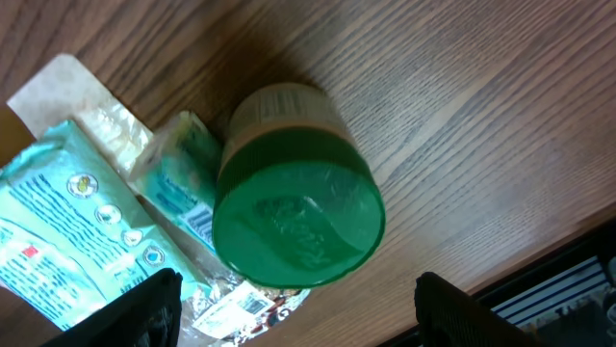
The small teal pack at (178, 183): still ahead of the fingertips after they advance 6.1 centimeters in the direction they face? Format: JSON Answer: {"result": false}
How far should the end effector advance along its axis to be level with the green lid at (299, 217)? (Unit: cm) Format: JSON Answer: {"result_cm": 2.5}
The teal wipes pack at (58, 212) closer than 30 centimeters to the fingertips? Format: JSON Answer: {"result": true}
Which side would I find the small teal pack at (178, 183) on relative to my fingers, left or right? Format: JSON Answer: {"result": "left"}
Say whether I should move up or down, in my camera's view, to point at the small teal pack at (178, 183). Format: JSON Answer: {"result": "up"}
